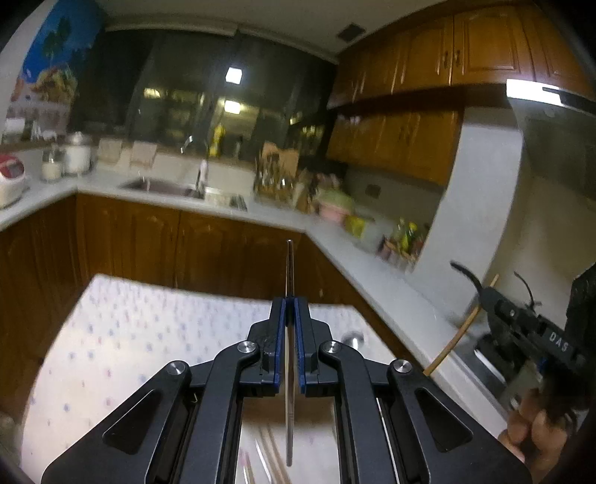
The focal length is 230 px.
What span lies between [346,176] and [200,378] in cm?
208.5

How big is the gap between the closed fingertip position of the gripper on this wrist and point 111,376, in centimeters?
35.8

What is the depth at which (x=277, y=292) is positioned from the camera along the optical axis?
145.8 centimetres

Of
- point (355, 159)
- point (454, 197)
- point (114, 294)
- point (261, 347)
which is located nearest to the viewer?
point (261, 347)

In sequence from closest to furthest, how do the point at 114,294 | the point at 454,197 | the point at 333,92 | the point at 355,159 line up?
1. the point at 114,294
2. the point at 454,197
3. the point at 355,159
4. the point at 333,92

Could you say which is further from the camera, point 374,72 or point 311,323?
point 374,72

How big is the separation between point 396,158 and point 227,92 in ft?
4.465

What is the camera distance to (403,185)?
4.318ft

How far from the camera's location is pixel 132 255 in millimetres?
1108

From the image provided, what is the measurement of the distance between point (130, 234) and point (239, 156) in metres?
0.976

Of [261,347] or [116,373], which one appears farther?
[116,373]

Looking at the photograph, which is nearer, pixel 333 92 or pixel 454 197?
pixel 454 197

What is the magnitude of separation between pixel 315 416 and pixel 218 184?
1558 millimetres

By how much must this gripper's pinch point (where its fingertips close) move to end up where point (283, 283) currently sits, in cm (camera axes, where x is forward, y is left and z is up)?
(130.5, 2.1, -20.8)

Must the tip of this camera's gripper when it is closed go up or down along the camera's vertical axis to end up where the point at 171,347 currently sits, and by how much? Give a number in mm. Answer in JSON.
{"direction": "down", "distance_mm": 161}

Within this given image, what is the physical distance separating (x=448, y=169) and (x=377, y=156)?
19.84 inches

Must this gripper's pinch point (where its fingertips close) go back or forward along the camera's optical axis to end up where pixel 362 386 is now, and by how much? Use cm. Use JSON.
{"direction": "back", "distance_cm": 7.4}

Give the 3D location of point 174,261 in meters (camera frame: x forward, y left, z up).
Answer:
(1.196, 0.637, -0.094)

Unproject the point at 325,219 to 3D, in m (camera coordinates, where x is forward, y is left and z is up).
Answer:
(1.675, -0.285, 0.185)

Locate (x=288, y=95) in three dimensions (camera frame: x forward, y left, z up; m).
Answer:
(1.617, -0.012, 1.234)

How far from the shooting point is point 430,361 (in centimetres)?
43.5

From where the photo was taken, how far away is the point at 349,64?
1328mm

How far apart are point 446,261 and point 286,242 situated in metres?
0.862

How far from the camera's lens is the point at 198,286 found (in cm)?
129.9

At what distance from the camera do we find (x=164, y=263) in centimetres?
118.2

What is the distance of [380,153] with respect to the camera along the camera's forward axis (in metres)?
1.150

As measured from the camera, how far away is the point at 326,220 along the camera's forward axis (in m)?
1.682
